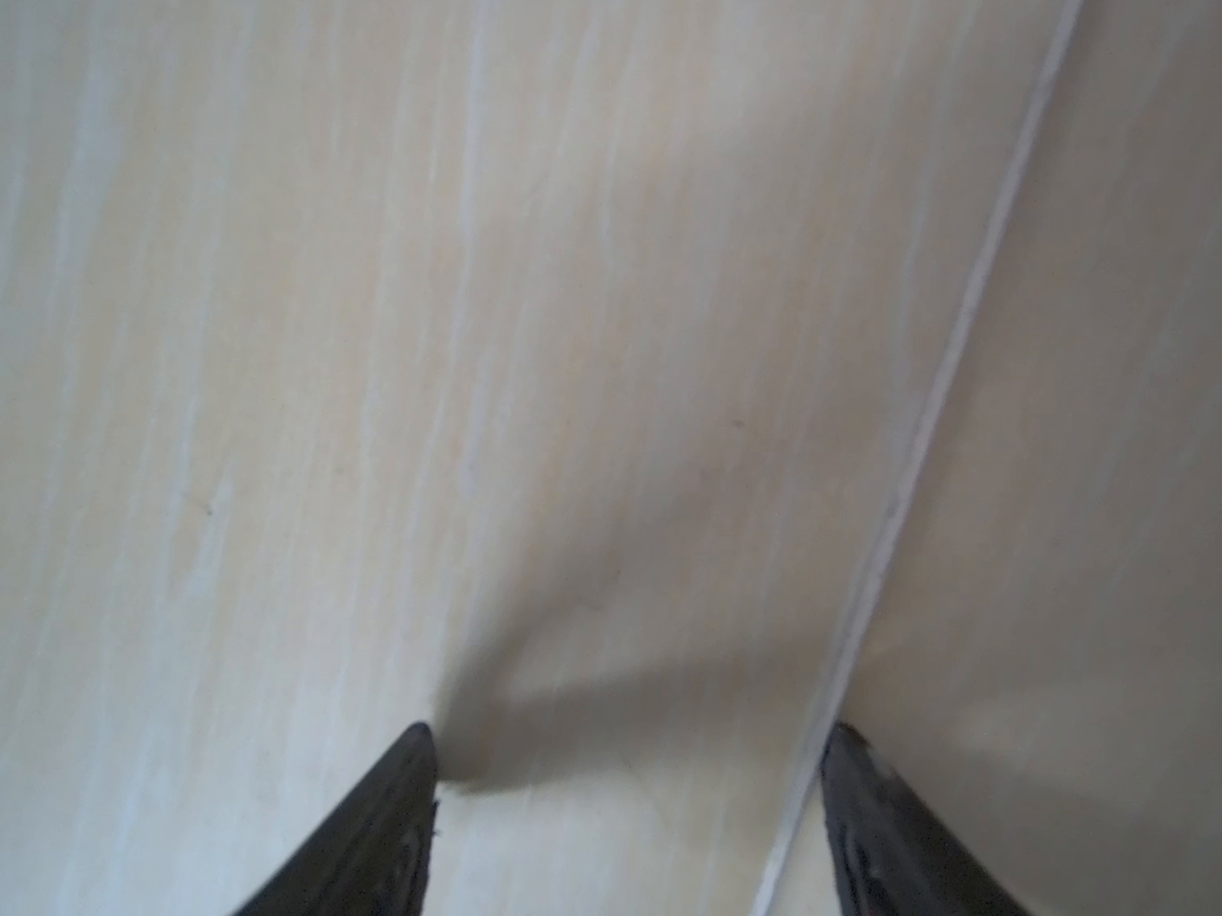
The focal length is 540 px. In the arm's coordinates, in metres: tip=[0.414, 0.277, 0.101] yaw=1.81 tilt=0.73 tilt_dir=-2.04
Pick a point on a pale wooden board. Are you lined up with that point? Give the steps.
Pale wooden board: pixel (1133, 682)
Going straight down, the gripper lands at: (640, 735)
Error right in the image ≈ 0.072 m
Error up in the image ≈ 0.012 m
Image right, in the arm's axes = (cos(yaw), sin(yaw)) = (cos(1.81), sin(1.81)) = (-0.237, 0.972)
Image up, in the arm's axes = (-sin(yaw), cos(yaw)) = (-0.972, -0.237)
Move = error right · image right + error up · image up = 0.072 · (-0.237, 0.972) + 0.012 · (-0.972, -0.237) = (-0.029, 0.067) m
Goal = tip + move = (0.414, 0.277) + (-0.029, 0.067) = (0.385, 0.344) m
Distance to move = √((-0.029)² + 0.067²) = 0.073 m
Lined up (within 0.02 m)? 0.073 ≥ 0.02, so no
